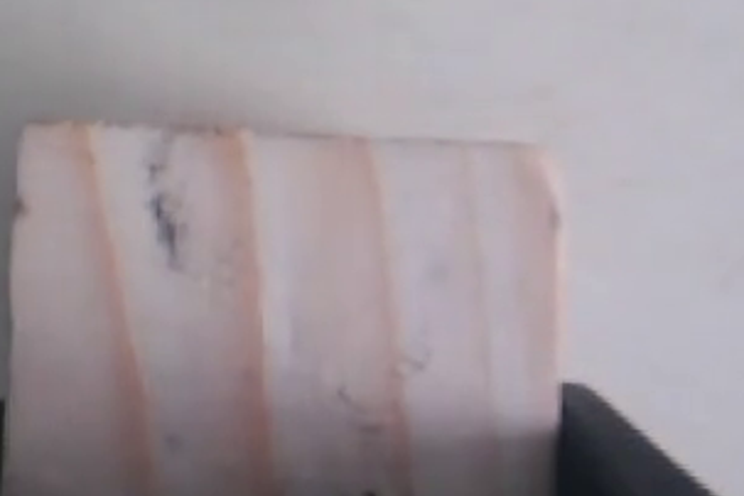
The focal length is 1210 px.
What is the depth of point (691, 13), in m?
0.168
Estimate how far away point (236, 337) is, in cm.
10.2
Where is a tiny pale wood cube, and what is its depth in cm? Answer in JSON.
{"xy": [276, 489], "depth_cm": 9.9}
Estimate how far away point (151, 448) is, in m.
0.101
